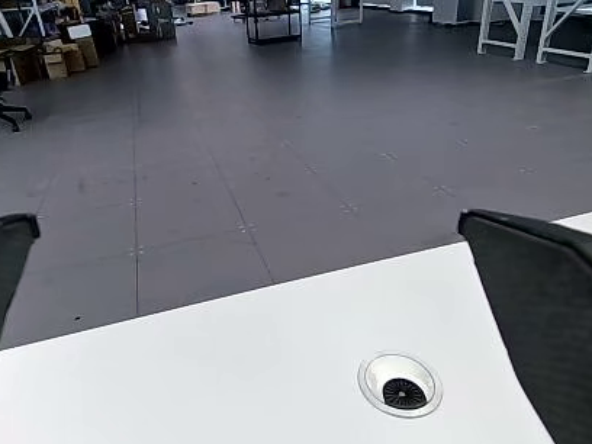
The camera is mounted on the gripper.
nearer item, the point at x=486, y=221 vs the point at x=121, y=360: point at x=486, y=221
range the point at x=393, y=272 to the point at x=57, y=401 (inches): 13.6
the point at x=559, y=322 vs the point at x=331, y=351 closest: point at x=559, y=322
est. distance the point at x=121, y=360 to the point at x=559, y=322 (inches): 15.6
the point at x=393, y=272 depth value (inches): 19.3
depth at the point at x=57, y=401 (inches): 14.1
